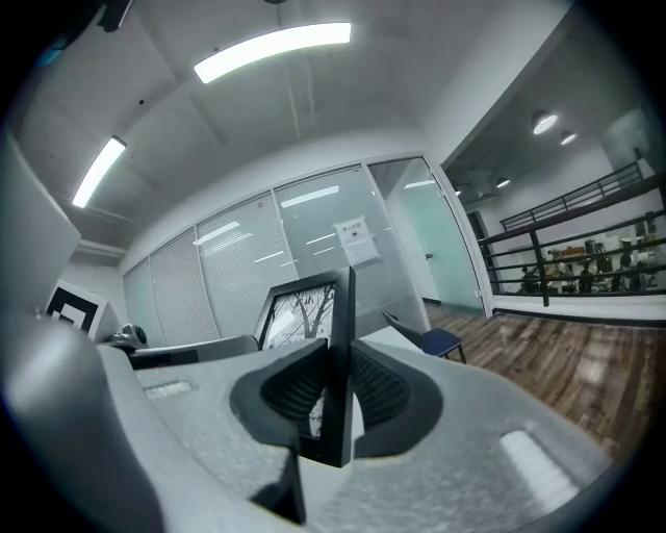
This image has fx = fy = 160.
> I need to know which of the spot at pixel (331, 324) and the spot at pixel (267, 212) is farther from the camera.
spot at pixel (267, 212)
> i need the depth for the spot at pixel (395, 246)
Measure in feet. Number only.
5.6
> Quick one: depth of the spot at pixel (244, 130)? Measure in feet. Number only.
5.6
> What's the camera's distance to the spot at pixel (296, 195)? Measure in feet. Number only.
5.7
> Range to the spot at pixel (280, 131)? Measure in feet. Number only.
5.8
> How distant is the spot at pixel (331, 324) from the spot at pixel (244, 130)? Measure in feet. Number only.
9.4
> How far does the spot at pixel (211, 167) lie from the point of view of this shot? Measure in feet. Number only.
5.8
